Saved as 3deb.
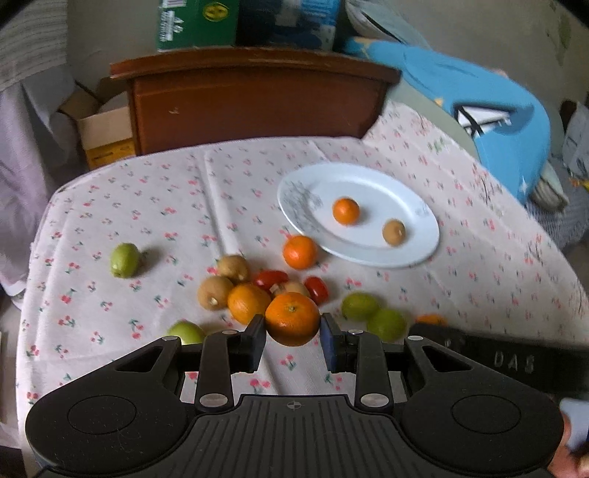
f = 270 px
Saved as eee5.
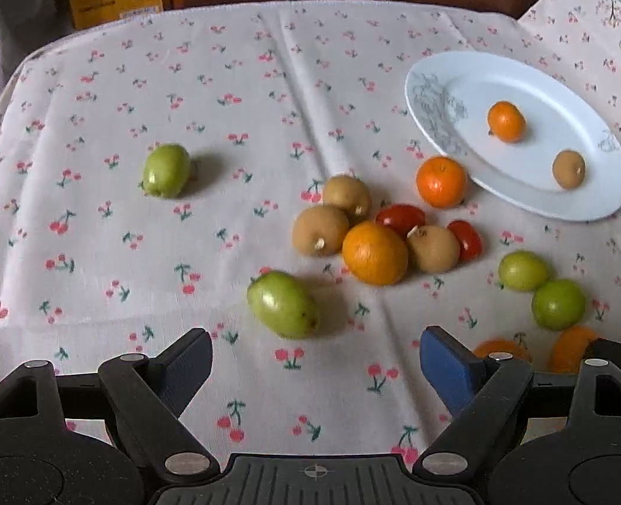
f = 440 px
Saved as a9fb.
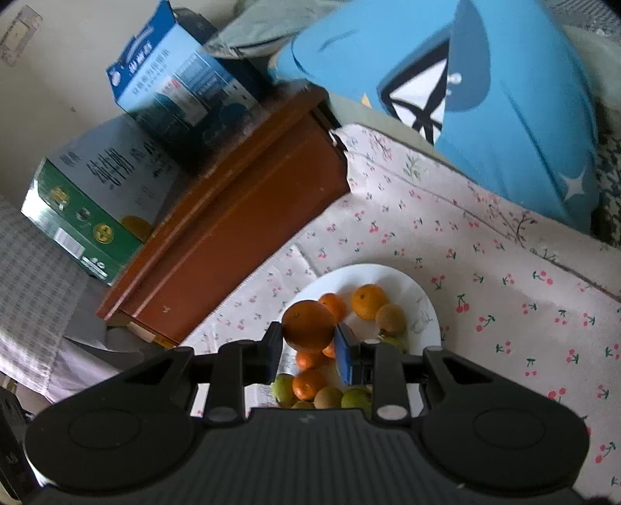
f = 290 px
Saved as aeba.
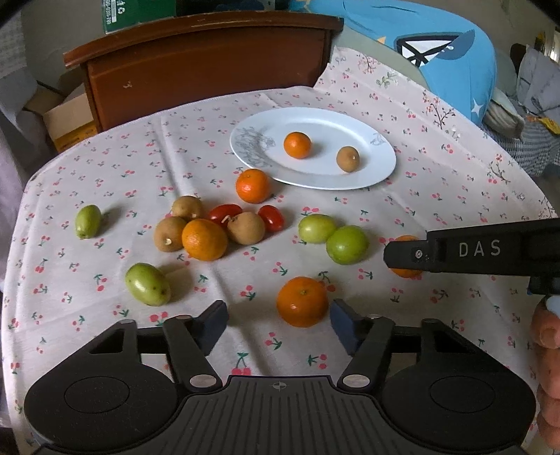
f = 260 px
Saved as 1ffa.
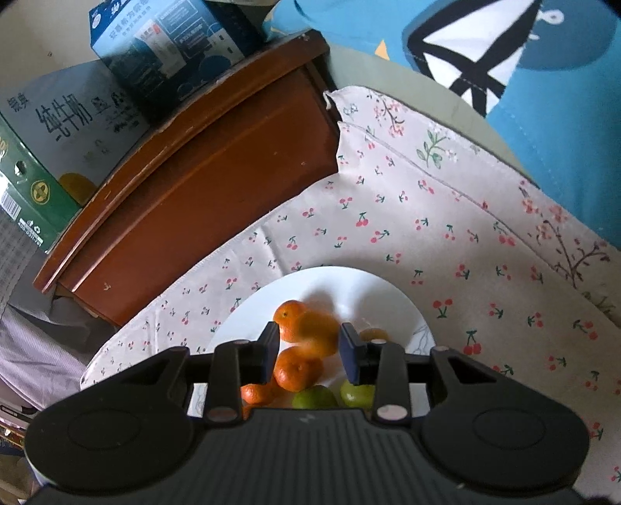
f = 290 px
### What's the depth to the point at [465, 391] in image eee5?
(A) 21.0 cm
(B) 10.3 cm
B

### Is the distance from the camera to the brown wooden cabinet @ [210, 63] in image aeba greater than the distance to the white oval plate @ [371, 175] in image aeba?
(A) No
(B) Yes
B

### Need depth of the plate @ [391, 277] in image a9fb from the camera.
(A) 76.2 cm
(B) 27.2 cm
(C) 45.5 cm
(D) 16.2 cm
B

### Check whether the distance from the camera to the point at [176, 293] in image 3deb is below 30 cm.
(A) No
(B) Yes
B

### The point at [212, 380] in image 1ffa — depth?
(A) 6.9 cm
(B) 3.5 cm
A

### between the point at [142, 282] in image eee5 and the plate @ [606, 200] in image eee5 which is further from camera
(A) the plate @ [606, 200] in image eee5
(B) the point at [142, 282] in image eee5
A

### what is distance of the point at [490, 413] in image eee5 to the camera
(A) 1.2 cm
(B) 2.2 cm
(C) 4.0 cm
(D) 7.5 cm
D

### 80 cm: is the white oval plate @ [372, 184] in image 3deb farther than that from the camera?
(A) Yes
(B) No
B

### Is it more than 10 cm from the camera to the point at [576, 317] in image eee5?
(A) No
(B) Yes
B

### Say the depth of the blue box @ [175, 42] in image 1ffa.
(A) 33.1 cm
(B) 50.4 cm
A

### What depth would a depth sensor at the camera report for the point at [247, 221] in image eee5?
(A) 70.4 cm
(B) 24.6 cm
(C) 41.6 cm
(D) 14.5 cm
B

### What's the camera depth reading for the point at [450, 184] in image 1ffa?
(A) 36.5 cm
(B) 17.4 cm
B

